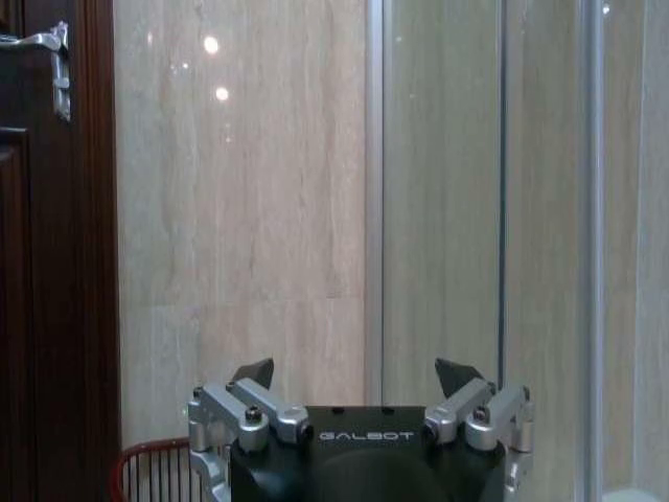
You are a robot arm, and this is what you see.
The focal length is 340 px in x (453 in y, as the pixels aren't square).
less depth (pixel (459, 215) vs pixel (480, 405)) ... pixel (480, 405)
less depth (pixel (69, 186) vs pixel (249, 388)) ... pixel (249, 388)
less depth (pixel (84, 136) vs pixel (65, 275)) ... pixel (84, 136)
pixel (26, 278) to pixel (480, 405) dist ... 881 mm
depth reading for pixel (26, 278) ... 685 mm
